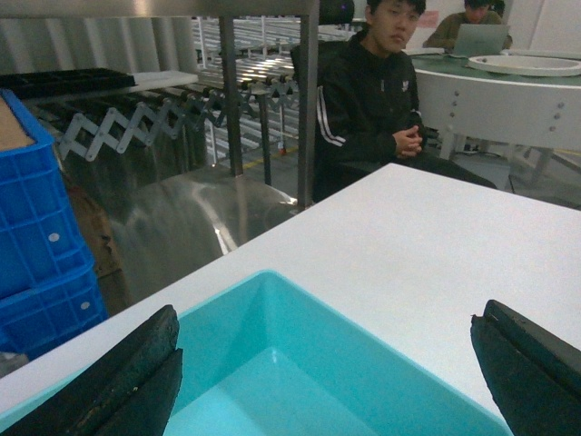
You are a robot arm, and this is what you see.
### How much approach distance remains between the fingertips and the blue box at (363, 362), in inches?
5.1

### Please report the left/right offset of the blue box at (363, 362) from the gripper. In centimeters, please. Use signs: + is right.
+4.6

